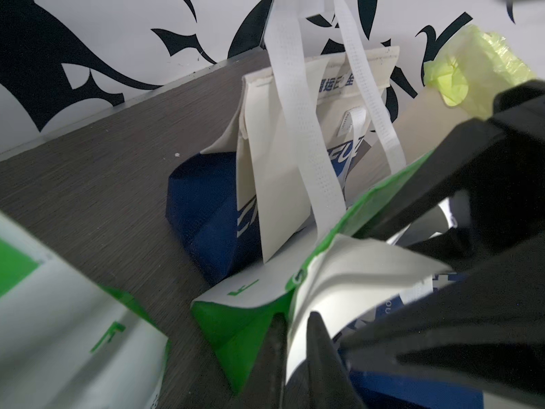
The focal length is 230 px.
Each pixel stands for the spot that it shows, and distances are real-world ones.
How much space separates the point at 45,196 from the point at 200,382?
0.27m

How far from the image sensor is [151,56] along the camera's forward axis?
39.7cm

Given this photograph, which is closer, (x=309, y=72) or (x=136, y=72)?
(x=309, y=72)

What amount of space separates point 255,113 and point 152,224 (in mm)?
262

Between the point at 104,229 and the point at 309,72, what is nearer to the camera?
the point at 309,72

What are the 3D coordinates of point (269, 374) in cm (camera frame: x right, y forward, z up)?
(-0.1, 6.5, -4.4)

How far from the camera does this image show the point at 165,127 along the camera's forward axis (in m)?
0.39

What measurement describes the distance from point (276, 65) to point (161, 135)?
32.9 centimetres

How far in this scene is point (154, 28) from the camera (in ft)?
1.22

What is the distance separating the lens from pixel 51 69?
30.1 cm

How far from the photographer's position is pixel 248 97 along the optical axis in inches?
4.46

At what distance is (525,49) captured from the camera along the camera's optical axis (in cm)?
38.1

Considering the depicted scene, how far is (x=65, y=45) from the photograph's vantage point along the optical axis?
297 millimetres

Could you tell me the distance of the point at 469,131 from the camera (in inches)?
2.92

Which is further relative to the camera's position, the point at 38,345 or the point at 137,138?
the point at 137,138

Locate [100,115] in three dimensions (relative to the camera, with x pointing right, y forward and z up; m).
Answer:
(-0.262, 0.374, 0.129)

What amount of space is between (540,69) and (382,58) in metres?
0.48
